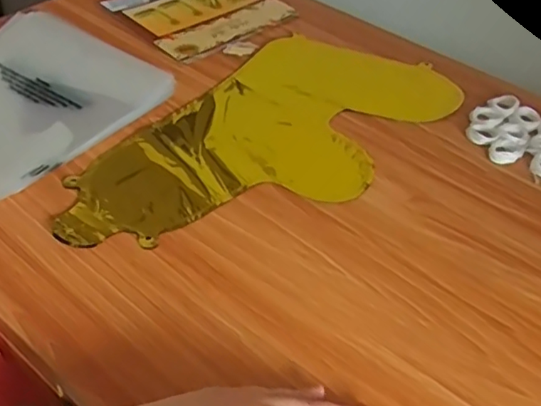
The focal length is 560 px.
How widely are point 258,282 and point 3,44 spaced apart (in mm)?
374

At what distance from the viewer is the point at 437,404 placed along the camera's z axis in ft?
1.190

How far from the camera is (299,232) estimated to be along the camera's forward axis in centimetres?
45.2

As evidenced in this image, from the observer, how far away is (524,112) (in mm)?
589

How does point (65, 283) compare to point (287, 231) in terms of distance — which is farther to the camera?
point (287, 231)

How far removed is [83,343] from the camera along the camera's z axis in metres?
0.370

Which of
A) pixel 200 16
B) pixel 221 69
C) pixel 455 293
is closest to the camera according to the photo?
pixel 455 293

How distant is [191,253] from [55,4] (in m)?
0.398

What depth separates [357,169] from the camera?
0.506 m

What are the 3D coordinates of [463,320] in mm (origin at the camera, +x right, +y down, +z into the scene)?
(138, 84, 408)

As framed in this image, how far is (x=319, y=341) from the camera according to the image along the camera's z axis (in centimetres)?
38.9

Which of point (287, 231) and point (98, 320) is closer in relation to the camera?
point (98, 320)

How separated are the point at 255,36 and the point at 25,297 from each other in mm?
410

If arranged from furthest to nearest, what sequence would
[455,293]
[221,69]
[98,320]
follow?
[221,69], [455,293], [98,320]

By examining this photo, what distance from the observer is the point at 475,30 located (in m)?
1.279

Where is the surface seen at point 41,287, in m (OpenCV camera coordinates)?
(-0.161, 0.059, 0.390)

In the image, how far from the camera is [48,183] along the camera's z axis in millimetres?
460

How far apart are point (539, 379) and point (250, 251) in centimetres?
21.8

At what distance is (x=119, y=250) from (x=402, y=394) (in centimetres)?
22.4

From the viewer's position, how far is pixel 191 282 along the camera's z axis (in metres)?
0.413

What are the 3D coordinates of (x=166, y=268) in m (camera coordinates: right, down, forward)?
(-0.077, 0.049, 0.416)

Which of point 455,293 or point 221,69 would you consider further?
point 221,69

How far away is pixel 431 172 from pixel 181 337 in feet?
0.925
